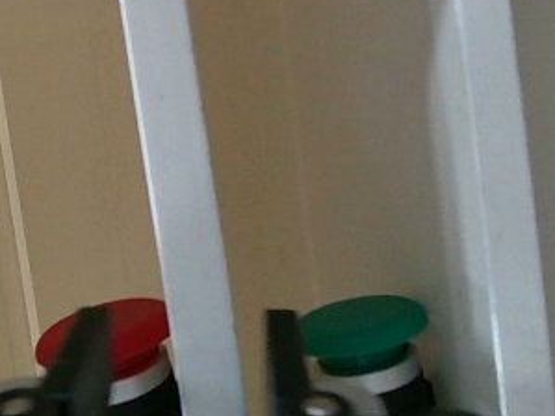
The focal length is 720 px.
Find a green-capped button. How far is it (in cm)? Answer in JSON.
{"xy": [361, 335], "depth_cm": 18.6}
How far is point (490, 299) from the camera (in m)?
0.149
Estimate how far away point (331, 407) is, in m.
0.117
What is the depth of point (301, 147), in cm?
24.7
